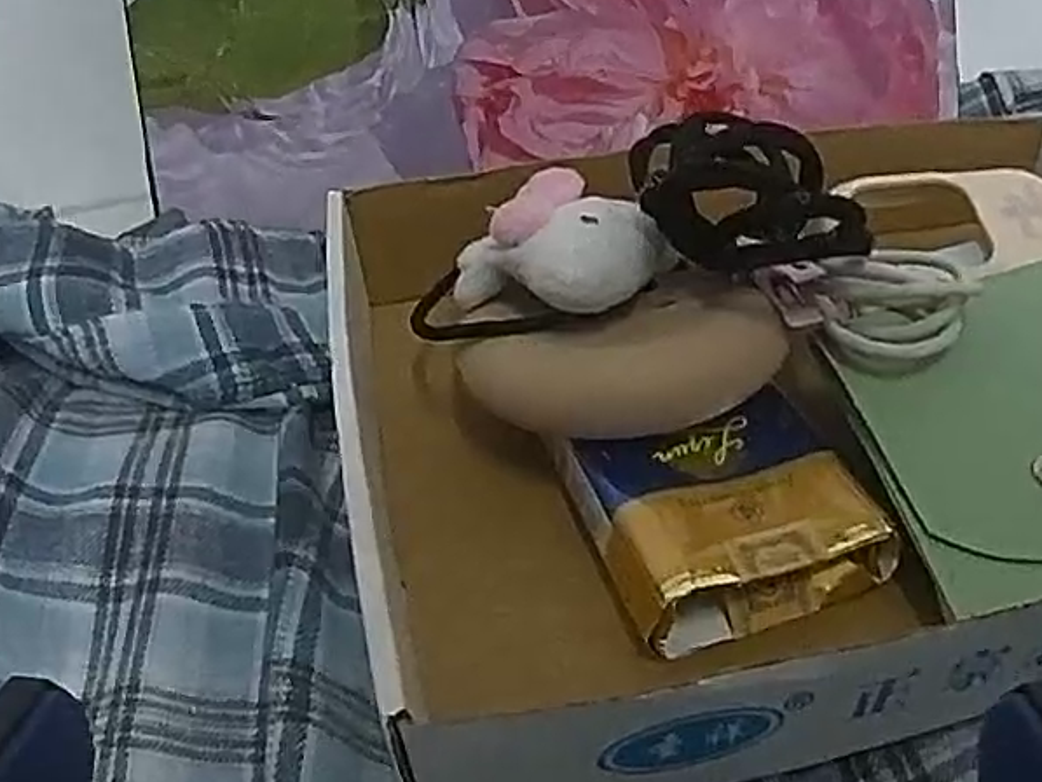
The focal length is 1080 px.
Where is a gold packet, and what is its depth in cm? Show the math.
Position in the image: (726, 526)
Edge pixels: (599, 557), (848, 469)
Apparent size = sqrt((848 - 599)**2 + (557 - 469)**2) = 264 px
Actual size ~ 5.7 cm
Depth = focal length * actual size / apparent size = 1080 * 5.7 / 264 = 23.3 cm
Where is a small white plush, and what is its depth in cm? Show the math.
Position in the image: (582, 250)
Edge pixels: (486, 237), (667, 246)
Apparent size = sqrt((667 - 486)**2 + (246 - 237)**2) = 181 px
Actual size ~ 4.0 cm
Depth = focal length * actual size / apparent size = 1080 * 4.0 / 181 = 23.9 cm
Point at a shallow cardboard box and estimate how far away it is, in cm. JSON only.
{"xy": [465, 683], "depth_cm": 20.7}
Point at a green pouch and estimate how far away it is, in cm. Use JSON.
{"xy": [1027, 463], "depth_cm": 21.3}
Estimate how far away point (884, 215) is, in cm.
28.4
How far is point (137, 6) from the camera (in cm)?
32.9
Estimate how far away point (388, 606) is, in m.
0.171
